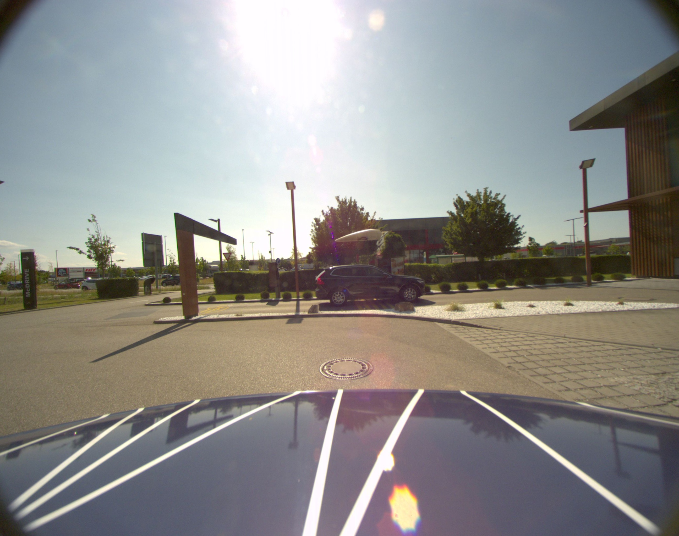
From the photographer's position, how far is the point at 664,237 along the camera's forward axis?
11.3 m

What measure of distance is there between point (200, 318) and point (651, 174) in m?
21.1

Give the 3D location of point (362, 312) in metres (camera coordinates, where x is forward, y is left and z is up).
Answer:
(8.71, -0.78, -1.53)

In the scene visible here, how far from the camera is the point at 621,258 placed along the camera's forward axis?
17.4 metres

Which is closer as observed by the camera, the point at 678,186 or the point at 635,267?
the point at 678,186

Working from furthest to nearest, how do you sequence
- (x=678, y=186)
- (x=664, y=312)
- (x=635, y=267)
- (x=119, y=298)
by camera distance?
1. (x=119, y=298)
2. (x=635, y=267)
3. (x=678, y=186)
4. (x=664, y=312)

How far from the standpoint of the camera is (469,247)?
678 inches

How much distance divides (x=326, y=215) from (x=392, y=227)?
4039 cm

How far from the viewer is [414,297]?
9504 millimetres

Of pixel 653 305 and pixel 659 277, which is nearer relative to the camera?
pixel 653 305

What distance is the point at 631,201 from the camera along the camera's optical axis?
11.2m

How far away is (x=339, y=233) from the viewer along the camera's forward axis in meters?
16.5

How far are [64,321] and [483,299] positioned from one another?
16.7 metres

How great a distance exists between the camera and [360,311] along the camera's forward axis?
9.05 m

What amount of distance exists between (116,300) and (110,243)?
479cm

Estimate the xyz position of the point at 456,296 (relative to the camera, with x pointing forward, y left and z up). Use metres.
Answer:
(11.60, -5.63, -1.25)

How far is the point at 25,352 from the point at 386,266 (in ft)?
39.7

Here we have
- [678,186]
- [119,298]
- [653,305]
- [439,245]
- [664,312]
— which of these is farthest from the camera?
[439,245]

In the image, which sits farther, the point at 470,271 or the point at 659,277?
the point at 470,271

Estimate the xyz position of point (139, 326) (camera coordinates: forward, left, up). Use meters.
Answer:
(7.67, 6.48, -1.80)

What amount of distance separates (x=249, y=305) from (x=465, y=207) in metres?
15.6

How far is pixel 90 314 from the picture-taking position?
1066cm

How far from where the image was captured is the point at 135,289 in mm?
17781
